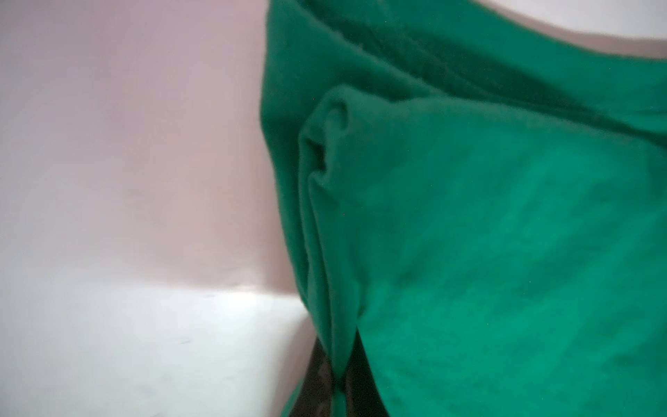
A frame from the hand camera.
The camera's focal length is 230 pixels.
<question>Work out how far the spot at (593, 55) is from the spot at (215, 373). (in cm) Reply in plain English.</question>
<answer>distance from the spot at (593, 55) to the spot at (215, 373) is roughly 20.7 centimeters</answer>
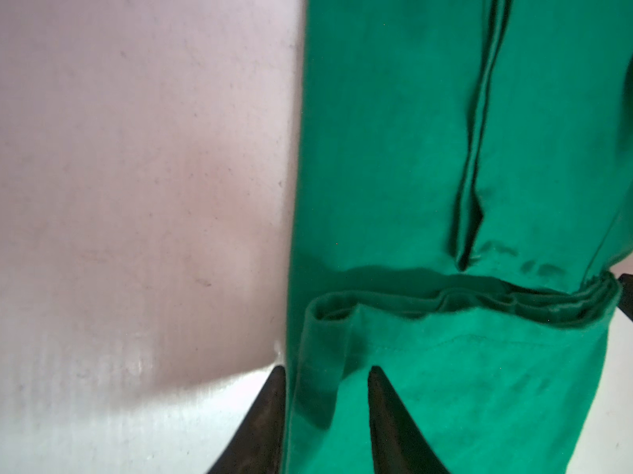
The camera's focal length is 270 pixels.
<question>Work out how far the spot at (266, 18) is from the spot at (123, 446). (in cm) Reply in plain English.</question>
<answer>distance from the spot at (266, 18) to the spot at (123, 446) is roughly 13.8 centimeters</answer>
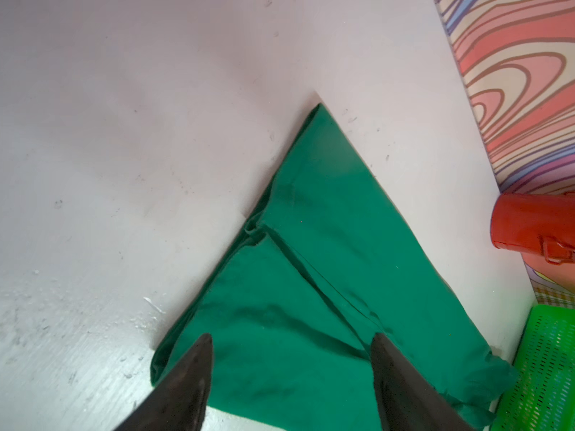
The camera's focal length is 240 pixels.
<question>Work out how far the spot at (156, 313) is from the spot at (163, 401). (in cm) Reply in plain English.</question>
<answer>distance from the spot at (156, 313) to the spot at (163, 401) is roughly 10.7 centimeters</answer>
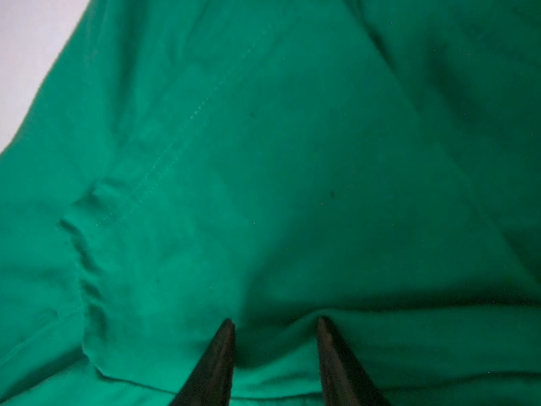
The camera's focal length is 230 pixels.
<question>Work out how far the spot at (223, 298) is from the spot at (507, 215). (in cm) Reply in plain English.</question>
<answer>distance from the spot at (223, 298) to the spot at (507, 215) is roughly 11.1 centimeters</answer>
